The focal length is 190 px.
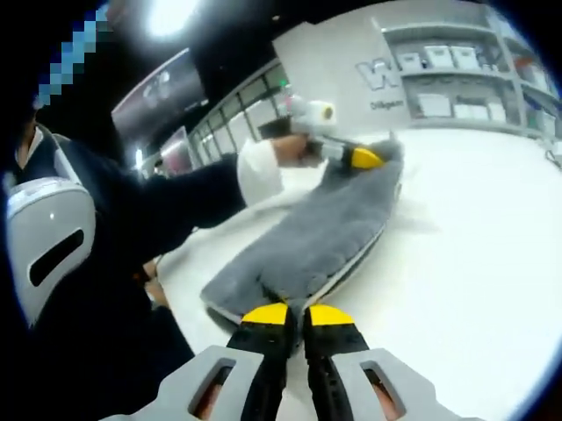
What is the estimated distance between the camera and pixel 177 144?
0.742 m

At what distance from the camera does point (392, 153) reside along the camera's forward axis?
24.1 cm

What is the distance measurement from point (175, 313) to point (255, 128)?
461.3 cm

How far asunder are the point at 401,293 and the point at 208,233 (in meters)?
0.430

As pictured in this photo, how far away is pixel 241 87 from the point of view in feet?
11.538

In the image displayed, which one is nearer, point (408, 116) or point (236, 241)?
point (236, 241)

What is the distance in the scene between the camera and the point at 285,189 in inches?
20.52

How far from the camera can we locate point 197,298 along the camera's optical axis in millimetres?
234

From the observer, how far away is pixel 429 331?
0.097 m

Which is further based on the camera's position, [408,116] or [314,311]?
[408,116]

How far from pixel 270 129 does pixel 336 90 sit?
1.531m

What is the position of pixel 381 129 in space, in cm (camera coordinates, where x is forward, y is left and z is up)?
(226.8, -130.0, 130.0)

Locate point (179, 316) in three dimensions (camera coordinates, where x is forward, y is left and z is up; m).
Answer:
(0.207, 0.164, -0.142)

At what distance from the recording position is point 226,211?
1.145 ft

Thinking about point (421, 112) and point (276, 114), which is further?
point (276, 114)

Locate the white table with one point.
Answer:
(465,255)

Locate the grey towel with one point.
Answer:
[307, 241]

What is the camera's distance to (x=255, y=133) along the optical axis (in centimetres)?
423.2

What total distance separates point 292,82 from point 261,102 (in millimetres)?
1513
